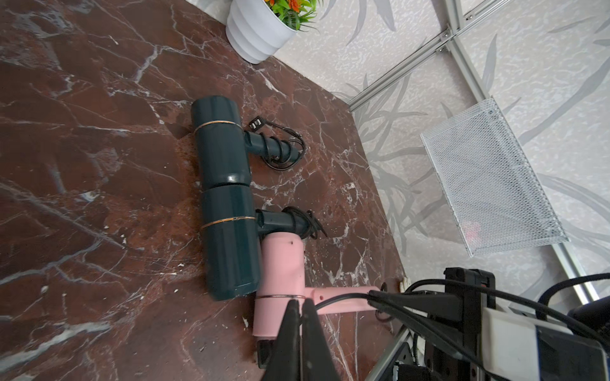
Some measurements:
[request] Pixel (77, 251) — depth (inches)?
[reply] 7.6 in.
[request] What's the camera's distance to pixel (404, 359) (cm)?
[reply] 50.4 cm.
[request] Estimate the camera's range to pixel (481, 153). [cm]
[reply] 59.8 cm.
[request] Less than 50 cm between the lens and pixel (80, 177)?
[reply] Yes.
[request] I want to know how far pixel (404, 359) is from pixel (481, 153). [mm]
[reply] 546 mm.
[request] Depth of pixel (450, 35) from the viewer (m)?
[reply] 0.654 m.
